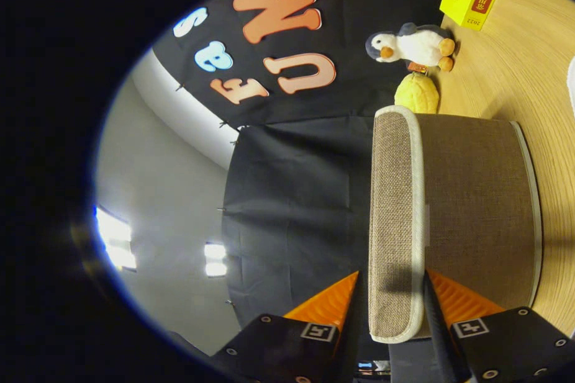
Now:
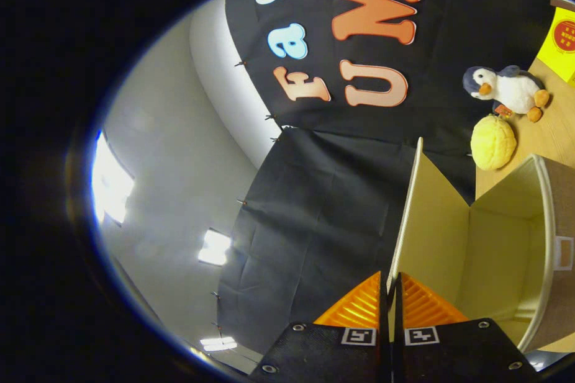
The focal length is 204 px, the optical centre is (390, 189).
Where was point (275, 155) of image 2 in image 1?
[238, 157]
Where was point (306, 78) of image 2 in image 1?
[240, 82]
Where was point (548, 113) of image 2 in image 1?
[458, 60]
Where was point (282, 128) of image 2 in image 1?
[238, 129]
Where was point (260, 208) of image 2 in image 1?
[239, 210]
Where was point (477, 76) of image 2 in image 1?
[376, 42]
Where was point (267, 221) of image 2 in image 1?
[248, 221]
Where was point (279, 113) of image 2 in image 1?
[230, 118]
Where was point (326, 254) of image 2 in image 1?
[306, 236]
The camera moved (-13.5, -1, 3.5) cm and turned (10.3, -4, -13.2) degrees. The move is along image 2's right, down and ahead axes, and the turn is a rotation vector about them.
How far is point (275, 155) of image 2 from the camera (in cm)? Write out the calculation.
Match in image 1: (238, 157)
Lens distortion: too large to triangulate
Depth by eye ≈ 113.8 cm
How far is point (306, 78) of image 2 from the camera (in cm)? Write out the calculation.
Match in image 1: (240, 82)
Lens distortion: too large to triangulate
Depth by eye ≈ 77.3 cm
